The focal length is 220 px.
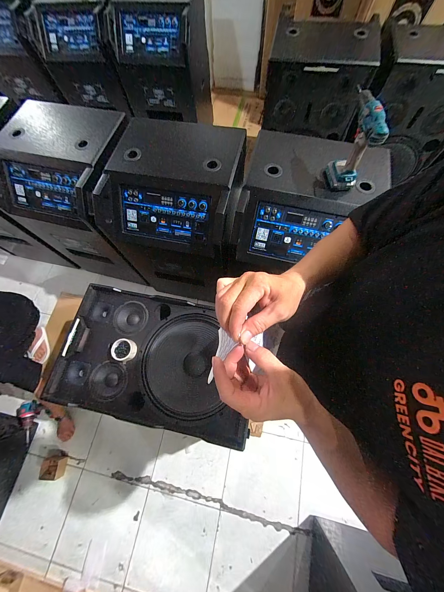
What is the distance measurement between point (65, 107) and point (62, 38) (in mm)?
964

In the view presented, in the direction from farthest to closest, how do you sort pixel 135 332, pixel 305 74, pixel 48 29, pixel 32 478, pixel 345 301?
pixel 48 29
pixel 32 478
pixel 305 74
pixel 135 332
pixel 345 301

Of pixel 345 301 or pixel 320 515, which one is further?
pixel 320 515

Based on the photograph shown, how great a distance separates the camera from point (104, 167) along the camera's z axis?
85.3cm

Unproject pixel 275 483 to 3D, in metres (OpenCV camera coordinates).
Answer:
(0.294, 1.025, 1.185)

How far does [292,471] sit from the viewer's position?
3.965ft

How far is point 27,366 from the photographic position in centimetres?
119.8

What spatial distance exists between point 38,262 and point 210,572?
2.201 m

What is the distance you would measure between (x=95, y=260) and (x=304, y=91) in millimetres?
1545

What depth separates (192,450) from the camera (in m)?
1.257

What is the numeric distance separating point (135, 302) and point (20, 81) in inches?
79.49

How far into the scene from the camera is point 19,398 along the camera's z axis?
1.378 m

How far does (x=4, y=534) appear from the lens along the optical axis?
1138mm

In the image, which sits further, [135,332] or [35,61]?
[35,61]

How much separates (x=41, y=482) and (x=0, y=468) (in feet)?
0.722

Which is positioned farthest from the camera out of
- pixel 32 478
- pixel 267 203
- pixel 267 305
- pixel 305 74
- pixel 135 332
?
pixel 32 478

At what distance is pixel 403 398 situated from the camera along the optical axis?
0.739ft

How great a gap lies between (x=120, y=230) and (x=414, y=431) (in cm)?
104.0

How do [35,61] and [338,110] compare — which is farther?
[35,61]

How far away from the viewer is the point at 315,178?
0.789 m

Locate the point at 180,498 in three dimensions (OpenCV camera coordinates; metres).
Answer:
(-0.224, 1.093, 1.170)

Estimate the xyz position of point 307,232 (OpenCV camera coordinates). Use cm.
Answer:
(31.6, -23.4, 80.4)

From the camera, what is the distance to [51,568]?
3.615ft
